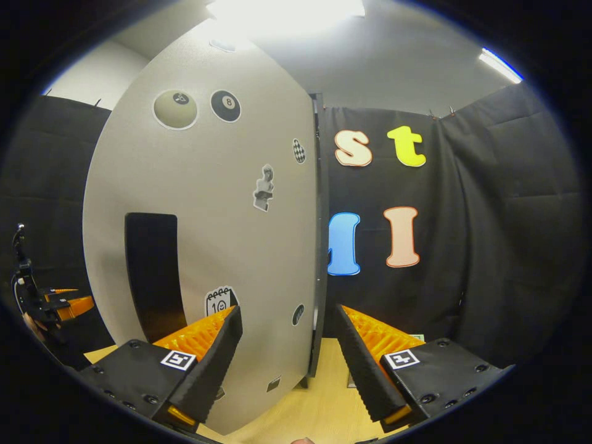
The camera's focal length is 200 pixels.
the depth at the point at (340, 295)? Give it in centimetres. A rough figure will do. 82
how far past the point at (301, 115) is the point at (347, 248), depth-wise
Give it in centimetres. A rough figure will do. 48
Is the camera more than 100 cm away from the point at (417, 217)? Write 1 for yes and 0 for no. 0
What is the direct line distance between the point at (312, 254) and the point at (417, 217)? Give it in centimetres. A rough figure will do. 68
